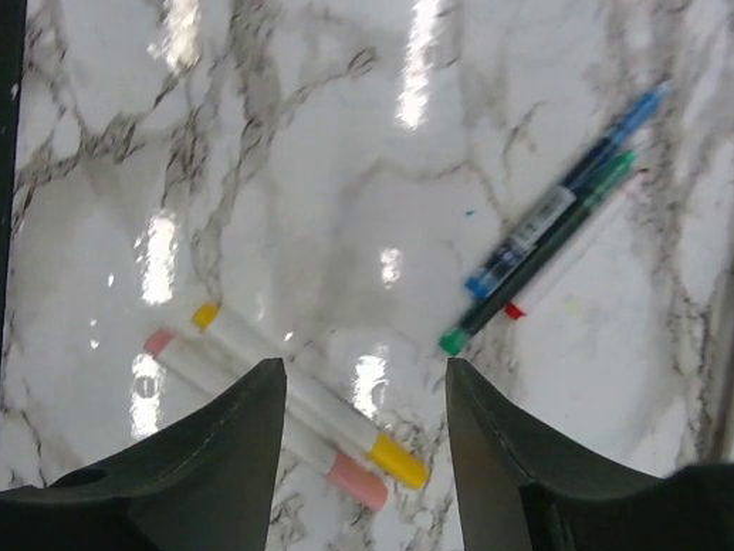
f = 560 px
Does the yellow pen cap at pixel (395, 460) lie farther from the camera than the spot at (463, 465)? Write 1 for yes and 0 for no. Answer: 1
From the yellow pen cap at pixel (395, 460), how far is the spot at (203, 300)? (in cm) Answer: ~10.7 centimeters
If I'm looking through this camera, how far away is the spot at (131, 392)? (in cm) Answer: ~23.3 centimeters
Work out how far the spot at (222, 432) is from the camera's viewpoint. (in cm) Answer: ~9.5 centimeters
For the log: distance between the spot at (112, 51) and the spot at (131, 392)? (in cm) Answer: ~13.4 centimeters
